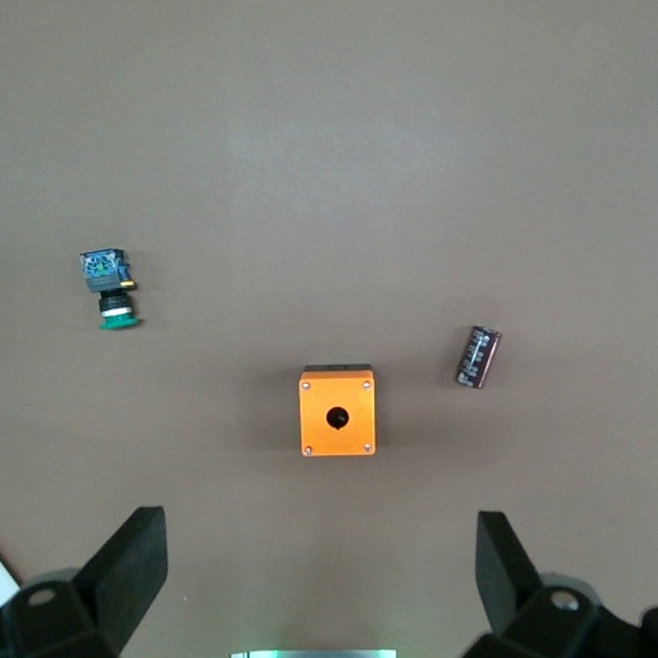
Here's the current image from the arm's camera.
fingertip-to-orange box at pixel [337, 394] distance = 349 mm.
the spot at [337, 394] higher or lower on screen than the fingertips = Higher.
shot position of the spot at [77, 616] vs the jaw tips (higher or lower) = Lower.
